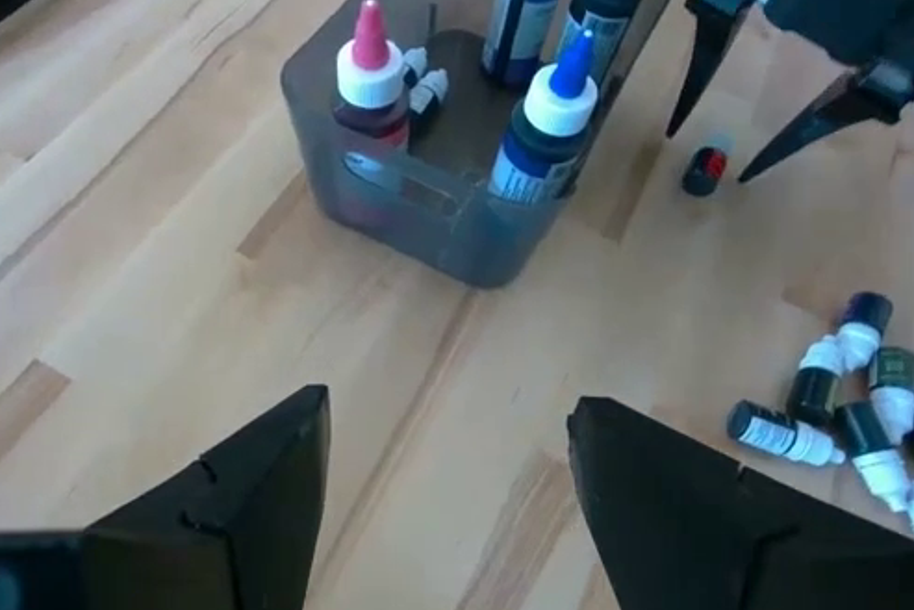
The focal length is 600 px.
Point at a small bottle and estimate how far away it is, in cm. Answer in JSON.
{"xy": [785, 436], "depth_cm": 27.6}
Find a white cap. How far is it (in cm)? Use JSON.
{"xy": [557, 115], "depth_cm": 24.7}
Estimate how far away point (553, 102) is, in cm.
24.6
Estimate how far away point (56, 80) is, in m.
0.368
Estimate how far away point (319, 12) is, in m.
0.417
